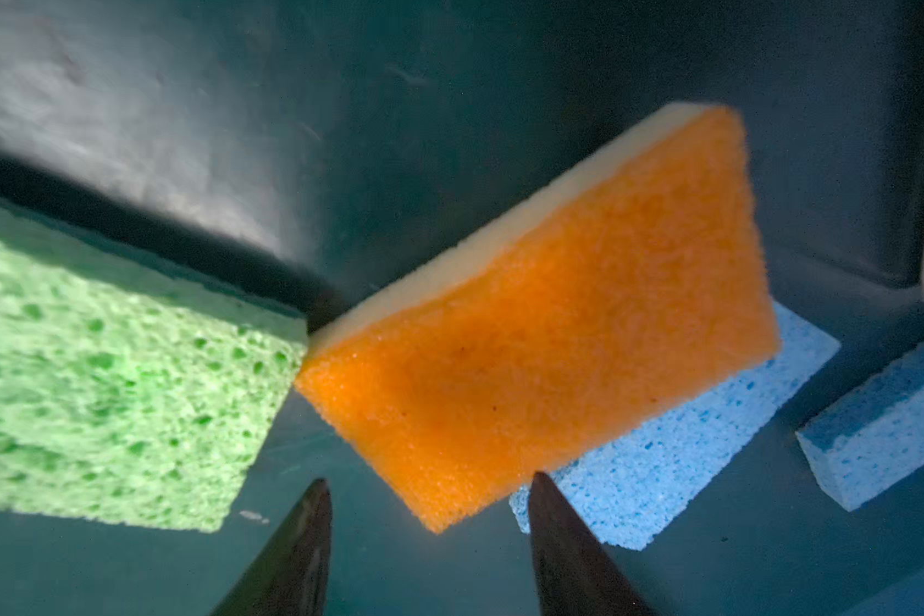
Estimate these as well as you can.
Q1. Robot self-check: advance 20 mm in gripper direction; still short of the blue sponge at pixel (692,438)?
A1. Yes

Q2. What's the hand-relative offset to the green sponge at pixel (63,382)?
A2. 79 mm to the left, 32 mm up and 4 mm forward

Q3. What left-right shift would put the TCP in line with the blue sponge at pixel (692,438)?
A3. 111 mm to the right

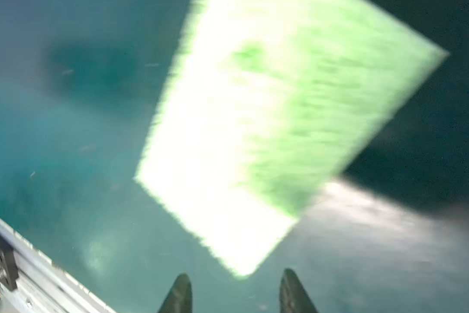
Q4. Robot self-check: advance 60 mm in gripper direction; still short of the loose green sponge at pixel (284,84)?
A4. No

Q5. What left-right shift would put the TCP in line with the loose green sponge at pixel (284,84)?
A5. 20 mm to the right

